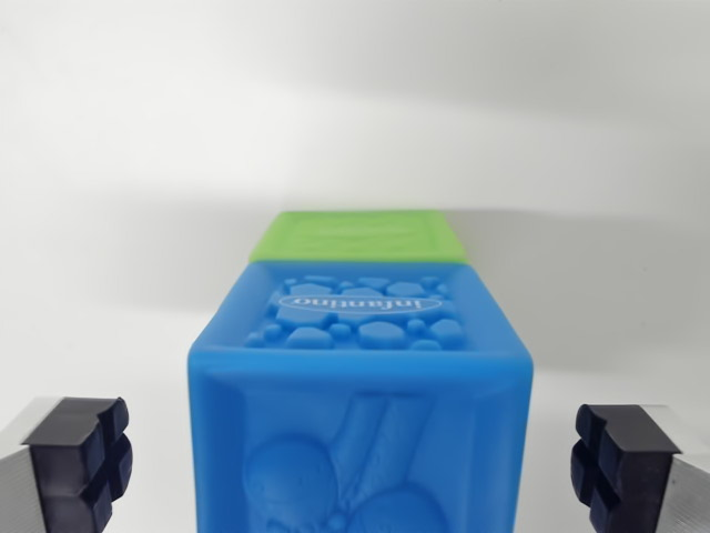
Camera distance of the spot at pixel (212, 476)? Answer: 3.6 in
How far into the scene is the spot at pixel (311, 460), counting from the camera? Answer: 3.7 in
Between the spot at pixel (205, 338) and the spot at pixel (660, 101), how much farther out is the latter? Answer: 3.3 in
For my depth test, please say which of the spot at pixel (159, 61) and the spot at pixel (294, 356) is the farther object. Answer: the spot at pixel (159, 61)
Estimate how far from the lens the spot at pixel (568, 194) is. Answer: 7.2 in
